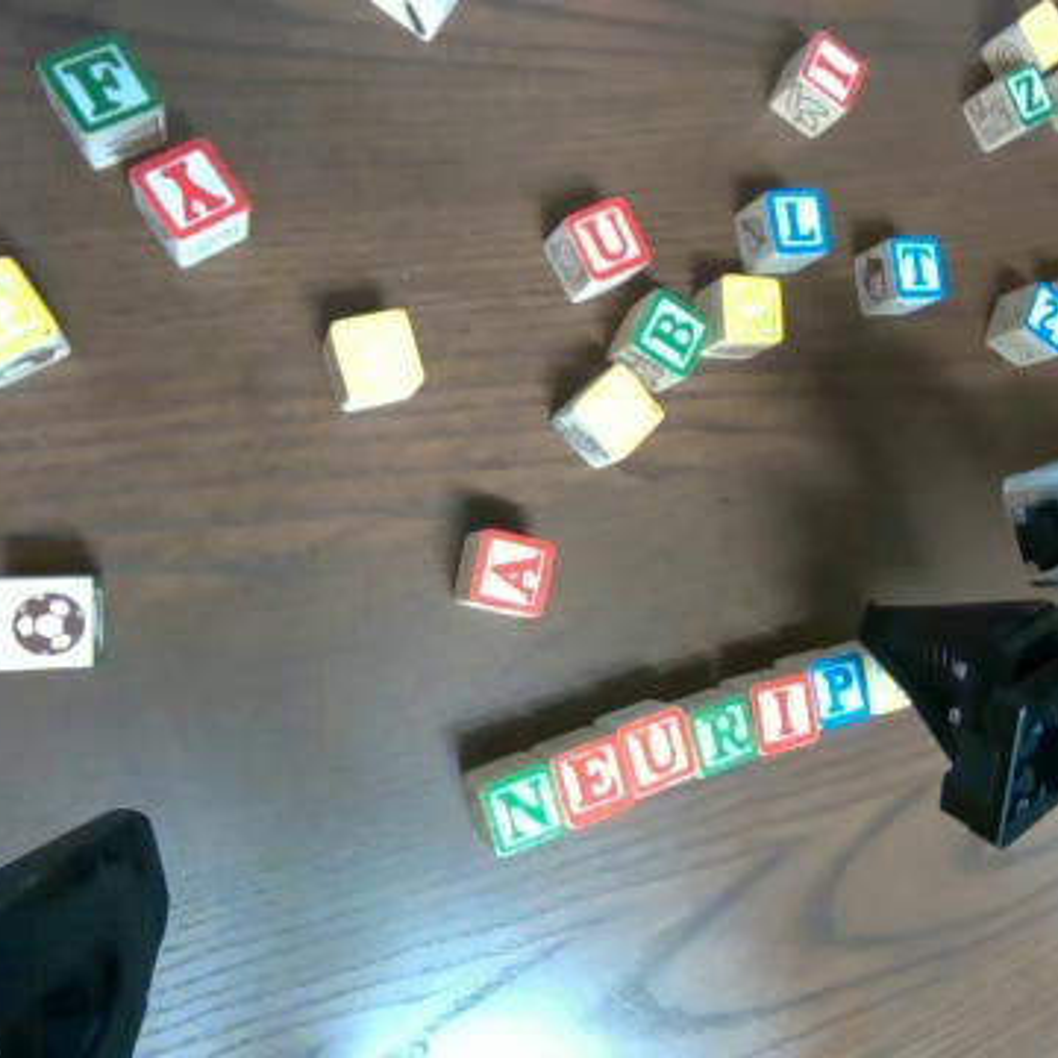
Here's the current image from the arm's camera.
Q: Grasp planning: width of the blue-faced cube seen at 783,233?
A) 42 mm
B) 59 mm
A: A)
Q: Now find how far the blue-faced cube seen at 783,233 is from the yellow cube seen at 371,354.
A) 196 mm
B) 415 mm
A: A)
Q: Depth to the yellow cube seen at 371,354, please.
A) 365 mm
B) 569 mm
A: A)
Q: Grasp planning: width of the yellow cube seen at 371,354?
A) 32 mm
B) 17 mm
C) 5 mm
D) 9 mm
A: A)
